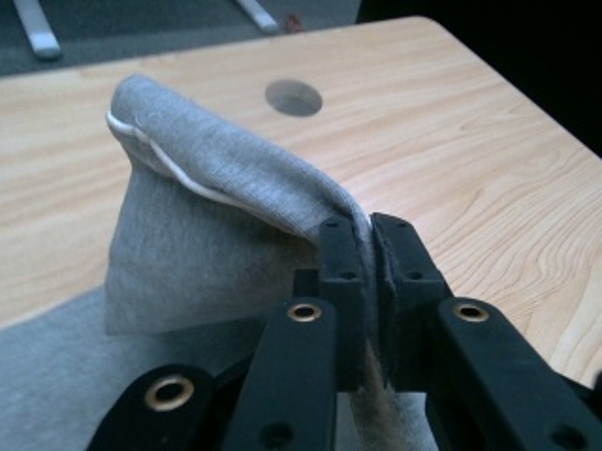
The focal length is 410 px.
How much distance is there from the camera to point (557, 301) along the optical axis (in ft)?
0.899

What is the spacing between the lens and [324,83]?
36.8cm

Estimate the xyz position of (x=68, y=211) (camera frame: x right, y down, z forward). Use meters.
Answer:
(-0.137, -0.008, 0.246)

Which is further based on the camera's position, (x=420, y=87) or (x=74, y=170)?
(x=420, y=87)

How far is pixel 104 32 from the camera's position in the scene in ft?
4.453

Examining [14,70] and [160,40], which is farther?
[160,40]

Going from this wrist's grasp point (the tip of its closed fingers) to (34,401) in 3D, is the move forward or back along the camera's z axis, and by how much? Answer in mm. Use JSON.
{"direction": "forward", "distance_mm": 76}

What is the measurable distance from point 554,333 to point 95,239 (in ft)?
0.957

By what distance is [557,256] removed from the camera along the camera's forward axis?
298 mm

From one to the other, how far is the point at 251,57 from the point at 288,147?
0.116 metres

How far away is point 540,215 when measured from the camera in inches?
12.64

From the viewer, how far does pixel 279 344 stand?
0.209 feet

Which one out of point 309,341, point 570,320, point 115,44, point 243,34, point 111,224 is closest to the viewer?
point 309,341

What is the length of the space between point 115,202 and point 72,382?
0.107 metres

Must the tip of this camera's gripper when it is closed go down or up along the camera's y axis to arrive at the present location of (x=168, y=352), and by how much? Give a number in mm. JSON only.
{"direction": "down", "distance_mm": 58}

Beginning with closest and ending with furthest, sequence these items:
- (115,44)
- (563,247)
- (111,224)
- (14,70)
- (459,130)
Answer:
(111,224)
(563,247)
(459,130)
(14,70)
(115,44)

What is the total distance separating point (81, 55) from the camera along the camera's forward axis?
1.277 m

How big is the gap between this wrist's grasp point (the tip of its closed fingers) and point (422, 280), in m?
0.035

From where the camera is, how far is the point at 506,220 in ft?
1.017

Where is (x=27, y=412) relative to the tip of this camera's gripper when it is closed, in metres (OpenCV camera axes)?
(-0.137, 0.076, 0.073)

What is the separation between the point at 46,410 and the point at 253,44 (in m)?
0.328

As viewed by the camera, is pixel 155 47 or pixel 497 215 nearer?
pixel 497 215

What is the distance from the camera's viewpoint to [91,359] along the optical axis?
0.202m

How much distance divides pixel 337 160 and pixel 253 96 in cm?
9.2

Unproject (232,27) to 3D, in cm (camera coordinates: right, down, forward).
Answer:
(-25.5, -74.2, 152.7)

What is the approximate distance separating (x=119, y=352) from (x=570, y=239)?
0.326m

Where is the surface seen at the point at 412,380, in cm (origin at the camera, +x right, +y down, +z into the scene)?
(2.3, 3.1, 8.1)
